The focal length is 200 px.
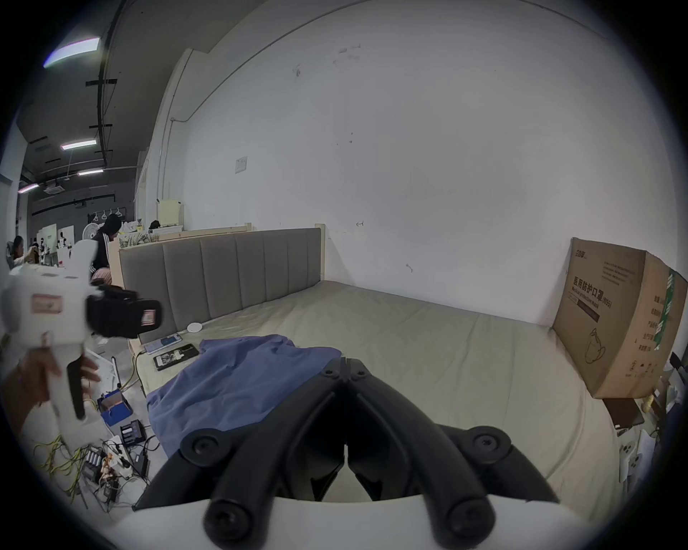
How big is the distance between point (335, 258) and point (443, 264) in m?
0.691

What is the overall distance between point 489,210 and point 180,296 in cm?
141.1

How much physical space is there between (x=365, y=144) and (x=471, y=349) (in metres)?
1.211

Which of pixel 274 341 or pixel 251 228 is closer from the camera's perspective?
pixel 274 341

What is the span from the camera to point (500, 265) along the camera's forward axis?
0.839 metres

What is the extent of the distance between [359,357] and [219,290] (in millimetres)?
620

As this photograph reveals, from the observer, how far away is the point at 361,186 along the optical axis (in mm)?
1157

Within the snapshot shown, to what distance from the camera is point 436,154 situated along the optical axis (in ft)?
2.911

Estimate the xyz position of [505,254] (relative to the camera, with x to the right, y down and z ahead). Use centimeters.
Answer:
(81.3, -10.4, 81.7)

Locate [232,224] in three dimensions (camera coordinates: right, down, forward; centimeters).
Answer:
(-119.6, -55.2, 195.2)

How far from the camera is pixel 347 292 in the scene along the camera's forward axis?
117.2cm

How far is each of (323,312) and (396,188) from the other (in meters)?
0.776

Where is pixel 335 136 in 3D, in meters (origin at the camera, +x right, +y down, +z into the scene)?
(-0.054, -0.931, 1.161)

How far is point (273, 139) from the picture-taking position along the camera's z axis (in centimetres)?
143.7

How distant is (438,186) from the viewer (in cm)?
93.2

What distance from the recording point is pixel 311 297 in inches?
42.01

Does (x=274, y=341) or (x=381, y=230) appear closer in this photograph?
(x=274, y=341)

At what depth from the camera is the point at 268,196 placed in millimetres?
1579

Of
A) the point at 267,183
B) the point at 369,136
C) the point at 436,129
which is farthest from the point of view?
the point at 267,183

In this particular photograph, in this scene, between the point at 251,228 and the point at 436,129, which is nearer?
the point at 436,129

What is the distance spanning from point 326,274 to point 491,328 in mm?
1067

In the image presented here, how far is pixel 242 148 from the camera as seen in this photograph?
166.6 centimetres

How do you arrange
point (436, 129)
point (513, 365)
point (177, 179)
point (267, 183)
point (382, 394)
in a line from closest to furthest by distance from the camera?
1. point (382, 394)
2. point (513, 365)
3. point (436, 129)
4. point (267, 183)
5. point (177, 179)
